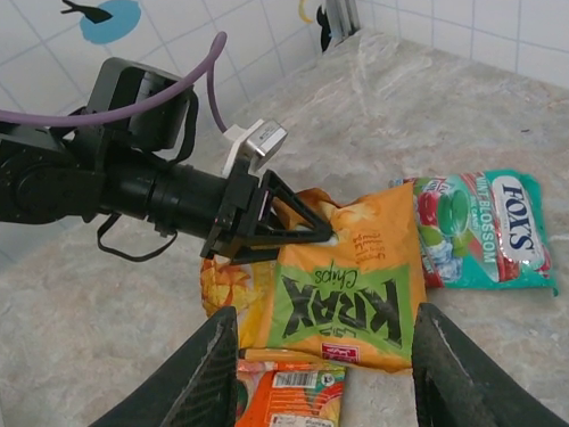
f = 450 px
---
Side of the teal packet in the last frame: right.
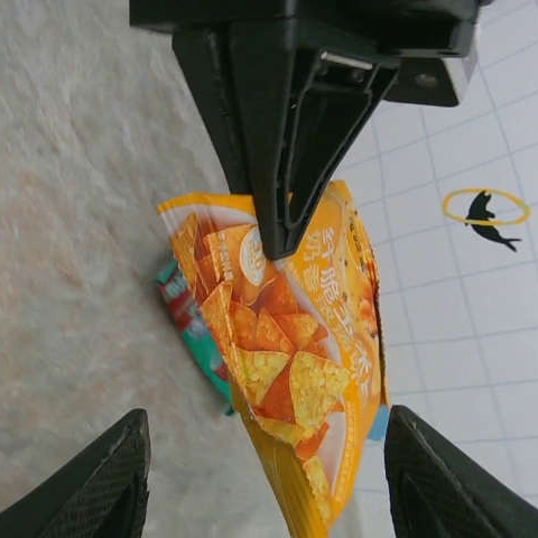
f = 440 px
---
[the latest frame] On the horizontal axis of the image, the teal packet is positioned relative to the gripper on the left.
